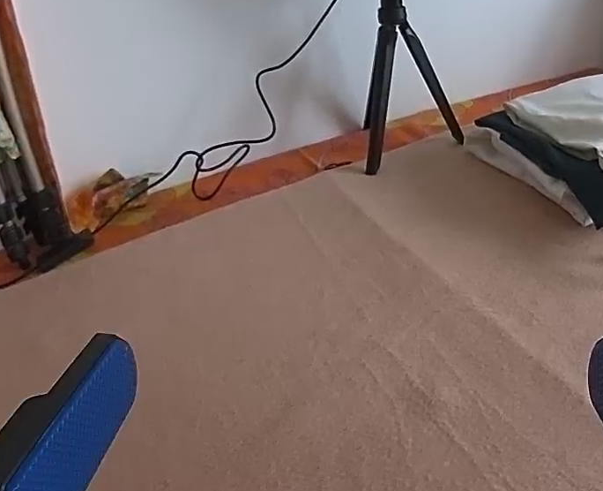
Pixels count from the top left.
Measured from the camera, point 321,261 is 47.2 centimetres away.
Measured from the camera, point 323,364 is 37.1 centimetres away.
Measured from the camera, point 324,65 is 64.4 centimetres away.
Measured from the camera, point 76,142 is 56.8 centimetres away.
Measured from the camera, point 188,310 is 44.4 centimetres away.
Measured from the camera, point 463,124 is 68.6 centimetres away.
